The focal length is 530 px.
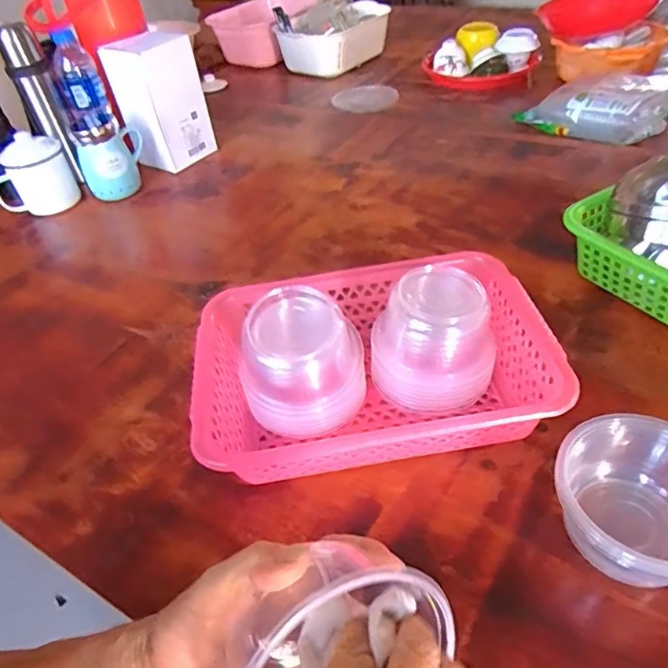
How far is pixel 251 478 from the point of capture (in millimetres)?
439

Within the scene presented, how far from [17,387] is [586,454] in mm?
572

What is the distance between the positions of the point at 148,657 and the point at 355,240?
0.563 meters

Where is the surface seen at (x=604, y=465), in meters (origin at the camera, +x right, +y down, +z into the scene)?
(0.211, 0.103, 0.411)

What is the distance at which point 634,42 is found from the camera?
104.4cm

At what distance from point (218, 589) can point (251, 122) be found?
3.480 ft

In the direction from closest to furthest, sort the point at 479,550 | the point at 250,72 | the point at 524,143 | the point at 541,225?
the point at 479,550 < the point at 541,225 < the point at 524,143 < the point at 250,72

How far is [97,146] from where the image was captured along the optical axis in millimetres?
849

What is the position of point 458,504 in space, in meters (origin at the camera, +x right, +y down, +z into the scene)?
(0.101, 0.139, 0.429)

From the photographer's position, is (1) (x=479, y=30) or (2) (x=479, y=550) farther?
(1) (x=479, y=30)

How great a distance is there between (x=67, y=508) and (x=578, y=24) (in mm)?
1241

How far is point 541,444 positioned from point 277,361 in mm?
243

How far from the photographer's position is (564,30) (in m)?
1.104

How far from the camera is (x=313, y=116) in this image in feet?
3.756

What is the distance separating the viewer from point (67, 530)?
45.1 cm

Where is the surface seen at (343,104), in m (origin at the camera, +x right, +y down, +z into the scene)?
(0.020, -0.507, 1.166)

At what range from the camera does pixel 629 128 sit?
854 millimetres

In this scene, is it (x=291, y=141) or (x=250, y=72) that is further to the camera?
(x=250, y=72)

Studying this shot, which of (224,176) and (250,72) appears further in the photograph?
(250,72)

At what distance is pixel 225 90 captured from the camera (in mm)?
1357

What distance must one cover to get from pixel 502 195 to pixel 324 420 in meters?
0.477

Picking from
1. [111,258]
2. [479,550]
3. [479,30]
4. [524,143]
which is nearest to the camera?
[479,550]

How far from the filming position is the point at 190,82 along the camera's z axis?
2.967 feet
